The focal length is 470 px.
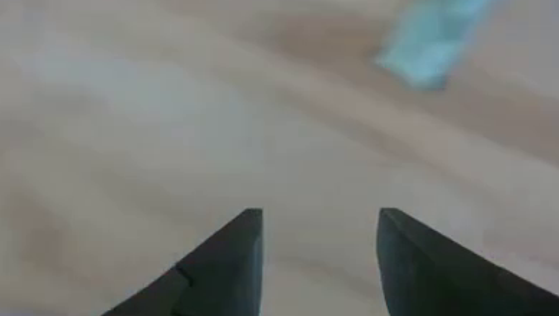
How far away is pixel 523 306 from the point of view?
0.064 m

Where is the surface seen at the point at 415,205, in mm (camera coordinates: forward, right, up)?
(208, 60, -21)

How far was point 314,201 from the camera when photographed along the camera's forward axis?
208 millimetres

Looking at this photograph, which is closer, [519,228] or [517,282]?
[517,282]

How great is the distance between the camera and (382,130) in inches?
8.06

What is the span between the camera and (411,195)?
0.208 m

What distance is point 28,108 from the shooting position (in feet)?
0.670

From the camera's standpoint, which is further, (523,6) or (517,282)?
(523,6)

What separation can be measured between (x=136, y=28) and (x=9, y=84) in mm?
62

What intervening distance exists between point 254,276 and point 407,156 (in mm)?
134

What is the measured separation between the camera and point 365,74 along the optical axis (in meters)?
0.202

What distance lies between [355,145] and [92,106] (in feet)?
0.381

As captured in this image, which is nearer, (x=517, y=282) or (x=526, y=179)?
(x=517, y=282)

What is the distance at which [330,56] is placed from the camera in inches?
7.93

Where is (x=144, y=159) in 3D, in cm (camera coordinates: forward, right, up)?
(20.7, -5.9, -0.1)

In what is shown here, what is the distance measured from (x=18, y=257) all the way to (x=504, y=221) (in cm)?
21.9

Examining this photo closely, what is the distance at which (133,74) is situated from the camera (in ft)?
0.665

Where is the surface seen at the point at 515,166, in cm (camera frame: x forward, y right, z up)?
(20.6, 10.3, -0.4)

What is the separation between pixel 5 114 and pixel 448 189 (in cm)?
19.9

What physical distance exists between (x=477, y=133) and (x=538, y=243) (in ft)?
0.186

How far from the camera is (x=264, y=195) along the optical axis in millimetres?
208
